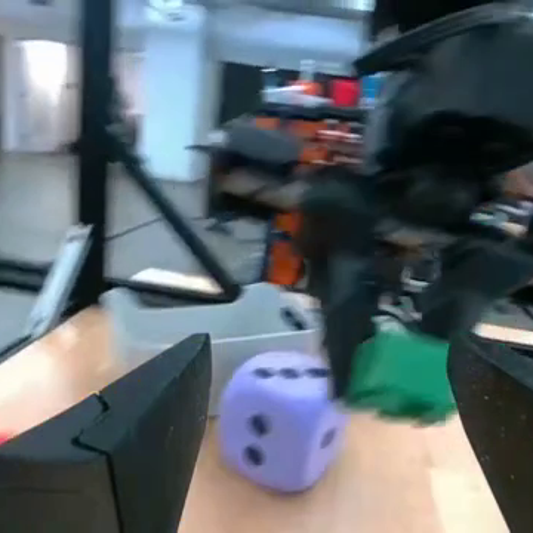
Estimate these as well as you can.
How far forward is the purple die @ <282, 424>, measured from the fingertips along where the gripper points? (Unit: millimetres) Roughly 182 millimetres ahead of the tips.
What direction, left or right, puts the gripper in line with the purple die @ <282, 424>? Confirmed: left.
